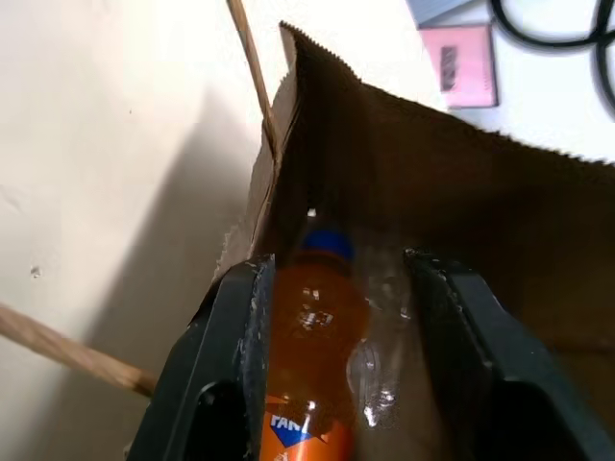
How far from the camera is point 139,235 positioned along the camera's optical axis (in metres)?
0.147

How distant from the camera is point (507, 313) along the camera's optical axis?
67mm

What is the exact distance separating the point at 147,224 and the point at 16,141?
0.166 feet

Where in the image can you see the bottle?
(312, 336)

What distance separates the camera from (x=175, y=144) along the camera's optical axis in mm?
168

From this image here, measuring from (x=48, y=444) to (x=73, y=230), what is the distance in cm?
6.6

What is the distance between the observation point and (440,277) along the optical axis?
0.077 m

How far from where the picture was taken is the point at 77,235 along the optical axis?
12.7 cm

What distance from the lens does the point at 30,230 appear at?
0.115 m

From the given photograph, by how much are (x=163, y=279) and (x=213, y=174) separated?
0.188 ft

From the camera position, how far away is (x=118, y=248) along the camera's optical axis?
13.9 centimetres

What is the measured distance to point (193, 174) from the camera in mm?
173

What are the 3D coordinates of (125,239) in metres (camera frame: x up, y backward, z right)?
(-0.004, -0.141, -0.067)

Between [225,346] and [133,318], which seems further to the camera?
[133,318]

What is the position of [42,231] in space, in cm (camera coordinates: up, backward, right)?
(-0.1, -11.8, -8.2)

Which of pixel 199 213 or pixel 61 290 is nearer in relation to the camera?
pixel 61 290

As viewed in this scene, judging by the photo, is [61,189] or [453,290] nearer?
[453,290]
